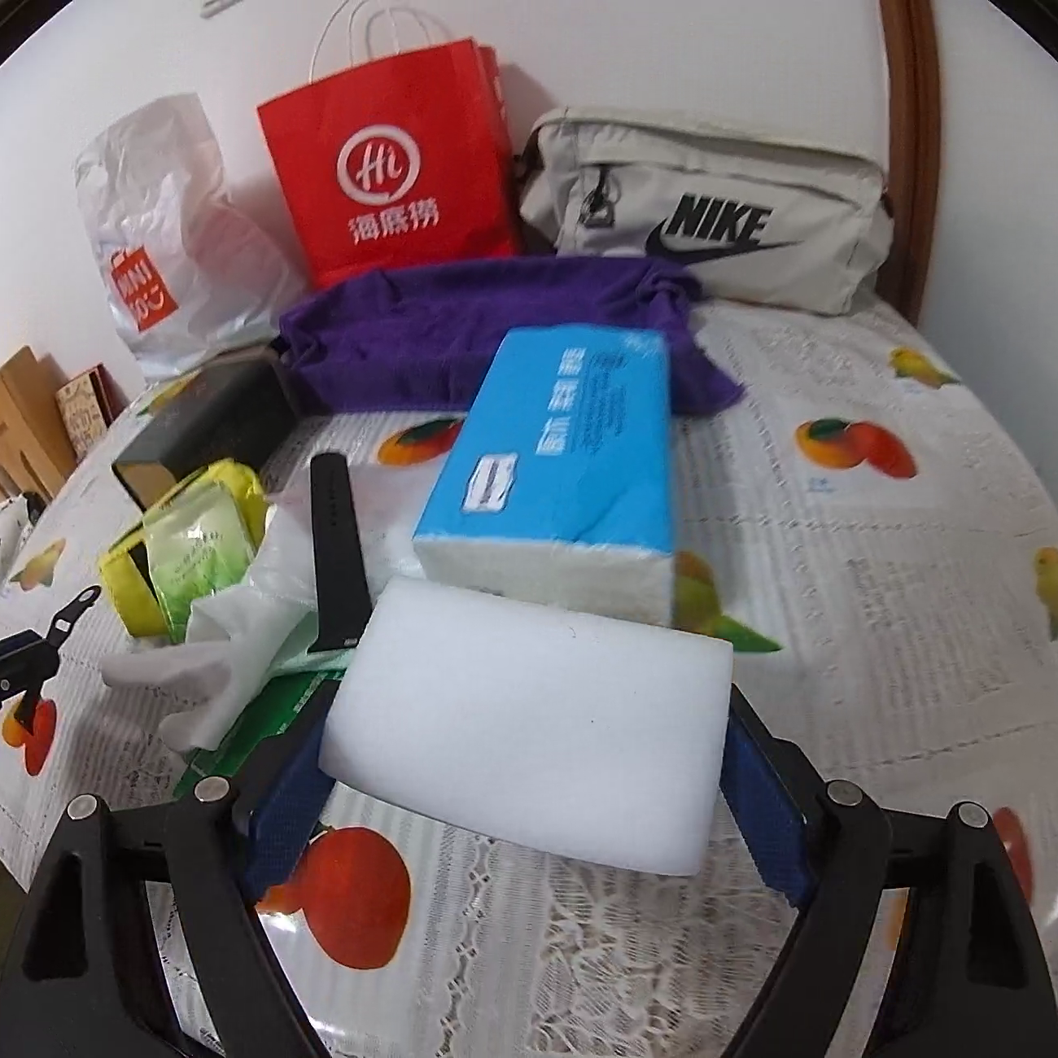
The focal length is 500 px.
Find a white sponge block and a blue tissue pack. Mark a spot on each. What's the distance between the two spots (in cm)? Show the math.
White sponge block: pixel (544, 668), depth ≈ 9.9 cm
Blue tissue pack: pixel (568, 456), depth ≈ 17.6 cm
Difference in the image plane ≈ 5.8 cm
Depth difference = 17.6 − 9.9 = 7.7 cm
Distance = √(difference in the image plane² + depth difference²) = √(5.8² + 7.7²) = 9.6 cm
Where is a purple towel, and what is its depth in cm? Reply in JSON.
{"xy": [470, 326], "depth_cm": 38.8}
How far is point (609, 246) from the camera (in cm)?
39.3
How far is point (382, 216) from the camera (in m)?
0.407
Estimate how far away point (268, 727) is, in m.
0.169
